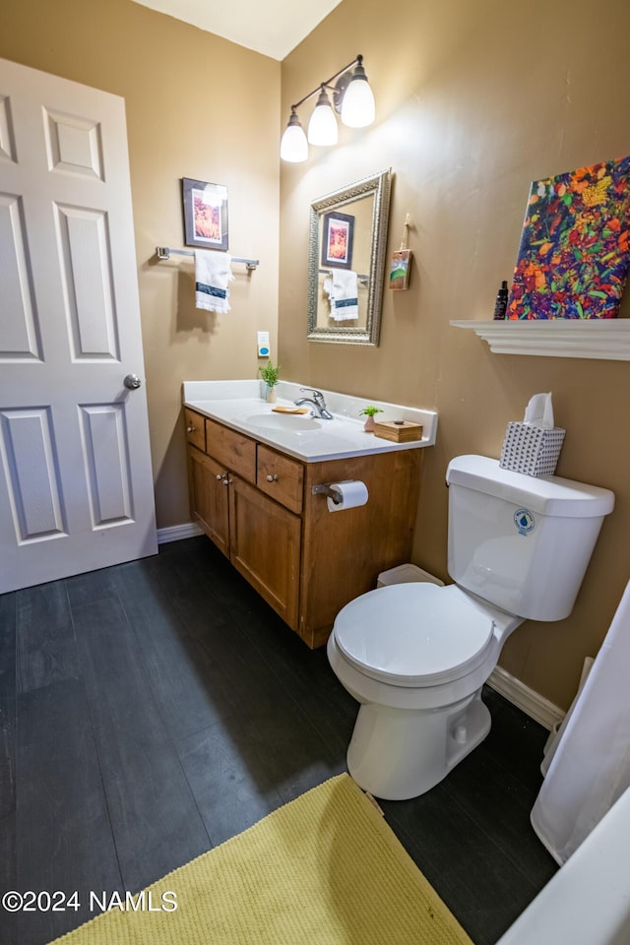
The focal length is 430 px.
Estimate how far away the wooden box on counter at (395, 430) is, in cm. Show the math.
Opposite edges: (373, 431), (423, 432)
True size ≈ 18.1 cm
Apparent size = √((423 − 373)² + (432 − 431)²) = 50 px
Distance from the camera = focal length × true size ÷ apparent size = 430 × 18.1 ÷ 50 = 155.7 cm
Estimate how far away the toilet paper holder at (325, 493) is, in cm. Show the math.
Opposite edges: (312, 486), (343, 499)
True size ≈ 10.7 cm
Apparent size = √((343 − 312)² + (499 − 486)²) = 34 px
Distance from the camera = focal length × true size ÷ apparent size = 430 × 10.7 ÷ 34 = 135.3 cm
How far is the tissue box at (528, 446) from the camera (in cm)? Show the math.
Opposite edges: (503, 442), (560, 455)
True size ≈ 16.6 cm
Apparent size = √((560 − 503)² + (455 − 442)²) = 58 px
Distance from the camera = focal length × true size ÷ apparent size = 430 × 16.6 ÷ 58 = 123.1 cm
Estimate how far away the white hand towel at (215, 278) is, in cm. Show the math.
Opposite edges: (213, 251), (214, 313)
True size ≈ 29.9 cm
Apparent size = √((214 − 213)² + (313 − 251)²) = 62 px
Distance from the camera = focal length × true size ÷ apparent size = 430 × 29.9 ÷ 62 = 207.4 cm
